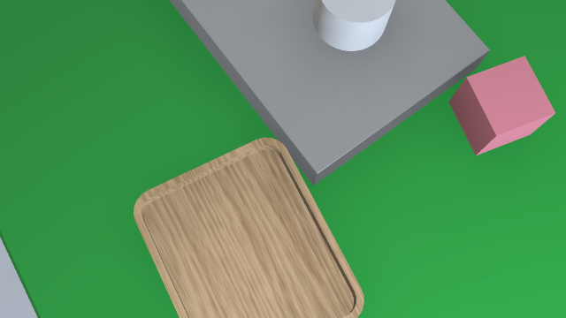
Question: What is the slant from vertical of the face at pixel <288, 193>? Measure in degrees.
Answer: 90°

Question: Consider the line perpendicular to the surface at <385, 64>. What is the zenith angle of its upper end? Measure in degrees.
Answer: 0°

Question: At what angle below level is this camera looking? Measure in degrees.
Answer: 73°

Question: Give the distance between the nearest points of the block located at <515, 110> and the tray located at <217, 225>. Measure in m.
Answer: 0.107 meters

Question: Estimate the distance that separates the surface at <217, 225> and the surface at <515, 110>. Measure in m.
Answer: 0.186 meters

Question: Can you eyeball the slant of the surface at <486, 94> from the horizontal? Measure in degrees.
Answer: 0°

